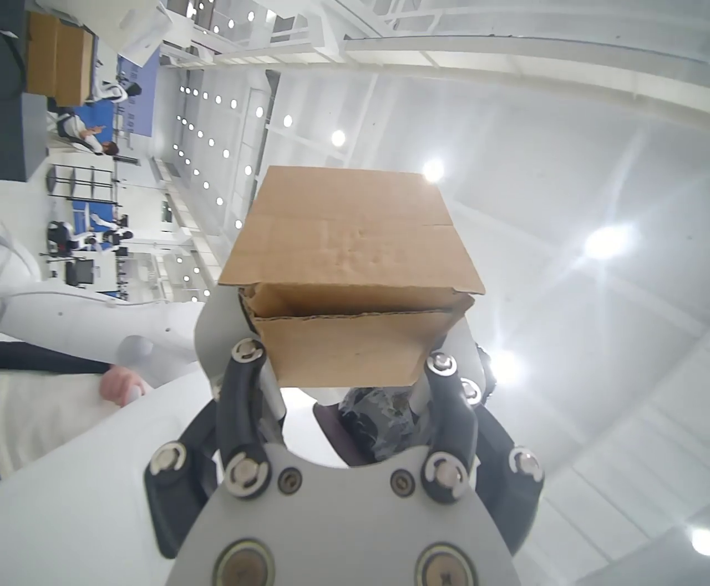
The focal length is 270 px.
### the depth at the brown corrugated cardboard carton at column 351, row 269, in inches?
3

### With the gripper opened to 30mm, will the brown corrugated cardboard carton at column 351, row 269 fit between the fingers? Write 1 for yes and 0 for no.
0

